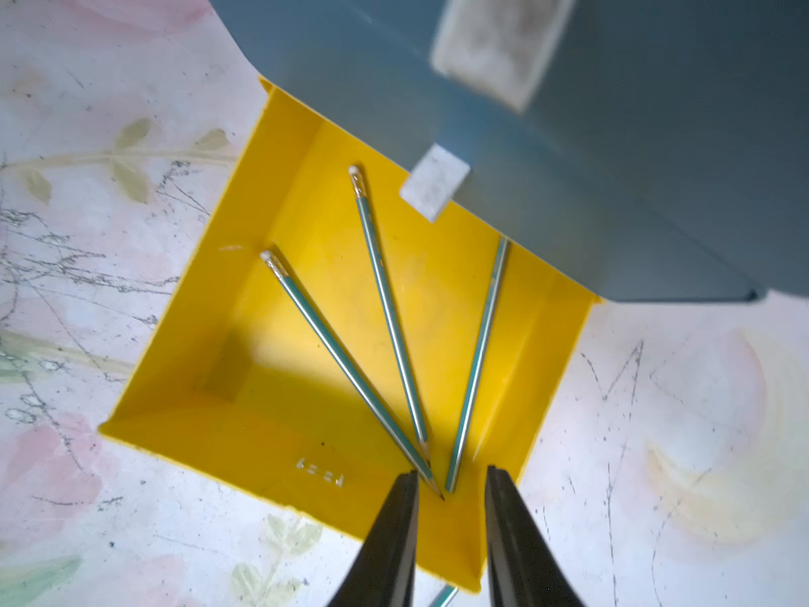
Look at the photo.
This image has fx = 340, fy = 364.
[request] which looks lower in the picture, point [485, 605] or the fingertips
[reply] point [485, 605]
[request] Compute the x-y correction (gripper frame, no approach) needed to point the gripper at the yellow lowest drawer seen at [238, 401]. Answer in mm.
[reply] 131 mm to the left / 60 mm down
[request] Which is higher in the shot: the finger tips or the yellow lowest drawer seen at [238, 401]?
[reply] the yellow lowest drawer seen at [238, 401]
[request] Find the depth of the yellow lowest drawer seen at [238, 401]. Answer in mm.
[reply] 211 mm
